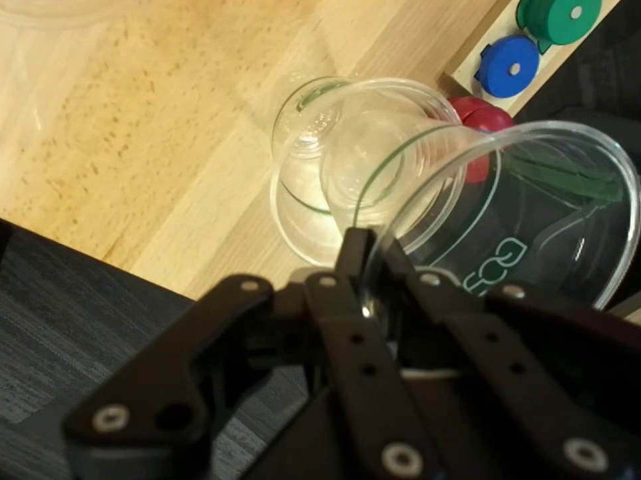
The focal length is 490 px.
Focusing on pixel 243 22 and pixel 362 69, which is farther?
pixel 362 69

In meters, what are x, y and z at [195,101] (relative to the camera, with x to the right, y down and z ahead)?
(-0.077, -0.085, 0.297)

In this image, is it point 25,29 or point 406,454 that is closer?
point 406,454

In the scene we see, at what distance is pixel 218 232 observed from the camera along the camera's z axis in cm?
34.4

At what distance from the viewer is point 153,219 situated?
0.325m

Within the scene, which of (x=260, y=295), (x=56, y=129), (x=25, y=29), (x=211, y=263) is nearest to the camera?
(x=260, y=295)

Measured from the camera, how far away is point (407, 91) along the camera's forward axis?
247 mm

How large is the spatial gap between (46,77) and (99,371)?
4.198 feet

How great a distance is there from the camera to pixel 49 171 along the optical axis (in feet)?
0.949

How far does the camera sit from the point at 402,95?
0.822 ft

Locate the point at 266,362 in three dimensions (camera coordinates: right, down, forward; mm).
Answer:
(-13, 30, 120)

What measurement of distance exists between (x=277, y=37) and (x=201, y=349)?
0.803ft

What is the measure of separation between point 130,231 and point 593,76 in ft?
5.095

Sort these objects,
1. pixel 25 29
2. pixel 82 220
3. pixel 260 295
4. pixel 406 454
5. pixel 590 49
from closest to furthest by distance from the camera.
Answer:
pixel 406 454 < pixel 260 295 < pixel 25 29 < pixel 82 220 < pixel 590 49

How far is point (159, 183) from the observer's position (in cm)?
31.4

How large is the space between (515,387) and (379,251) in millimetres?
74

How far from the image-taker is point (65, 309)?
1.235 meters

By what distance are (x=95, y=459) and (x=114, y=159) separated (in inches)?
10.20

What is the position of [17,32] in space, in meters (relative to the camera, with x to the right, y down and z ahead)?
(-0.161, -0.110, 0.250)

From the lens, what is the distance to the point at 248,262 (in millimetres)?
364

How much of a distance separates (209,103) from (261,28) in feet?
0.178

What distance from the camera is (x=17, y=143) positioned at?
276 mm

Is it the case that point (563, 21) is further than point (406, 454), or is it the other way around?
point (563, 21)
